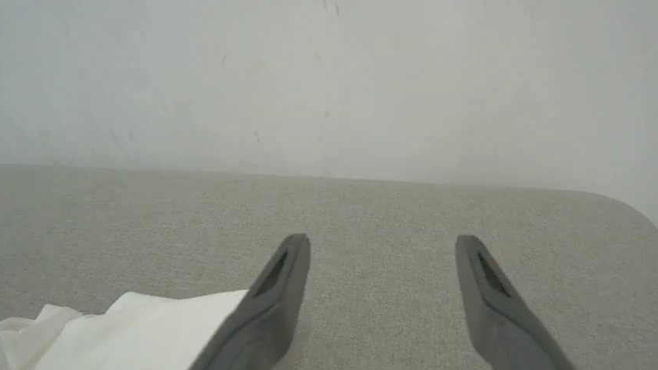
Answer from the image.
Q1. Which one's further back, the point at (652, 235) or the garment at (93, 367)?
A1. point at (652, 235)

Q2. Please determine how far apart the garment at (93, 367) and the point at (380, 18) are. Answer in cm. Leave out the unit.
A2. 49.1

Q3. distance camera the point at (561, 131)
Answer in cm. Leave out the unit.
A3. 55.5

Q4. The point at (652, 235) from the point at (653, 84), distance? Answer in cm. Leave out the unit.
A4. 24.9

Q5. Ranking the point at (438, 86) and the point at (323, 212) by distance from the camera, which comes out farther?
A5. point at (438, 86)

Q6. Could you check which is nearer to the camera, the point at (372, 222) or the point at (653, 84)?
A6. point at (372, 222)

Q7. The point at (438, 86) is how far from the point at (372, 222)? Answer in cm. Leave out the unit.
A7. 26.6

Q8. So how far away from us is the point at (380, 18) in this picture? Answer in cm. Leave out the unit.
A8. 52.8

